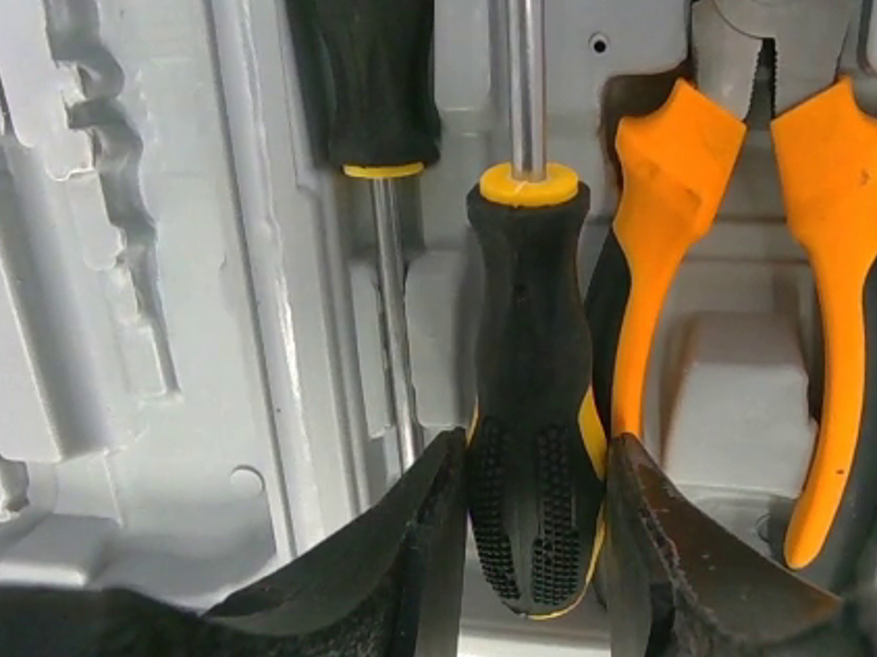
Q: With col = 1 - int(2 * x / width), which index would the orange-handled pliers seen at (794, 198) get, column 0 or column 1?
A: column 0
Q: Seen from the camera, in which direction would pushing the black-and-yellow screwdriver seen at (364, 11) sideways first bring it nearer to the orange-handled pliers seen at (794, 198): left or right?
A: right
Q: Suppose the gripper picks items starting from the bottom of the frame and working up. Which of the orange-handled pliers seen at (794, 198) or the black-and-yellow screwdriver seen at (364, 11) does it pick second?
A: the black-and-yellow screwdriver
